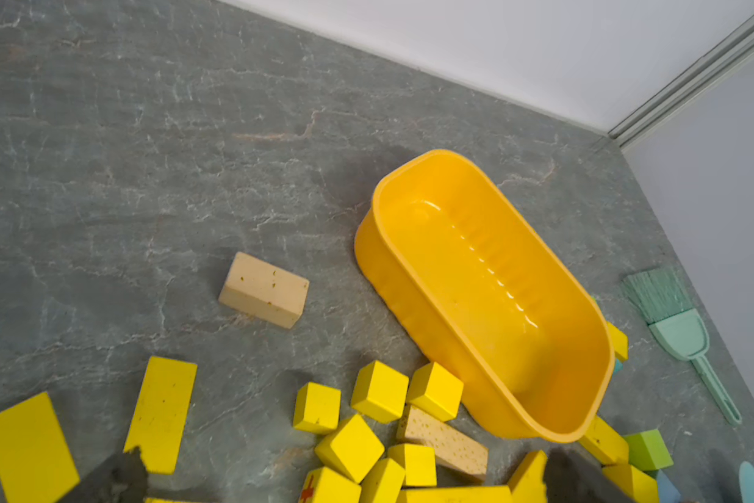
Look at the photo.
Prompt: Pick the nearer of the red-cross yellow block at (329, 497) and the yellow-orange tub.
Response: the red-cross yellow block

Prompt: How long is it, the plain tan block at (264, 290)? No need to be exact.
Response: approx. 60 mm

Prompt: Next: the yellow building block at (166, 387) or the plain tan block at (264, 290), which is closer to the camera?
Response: the yellow building block

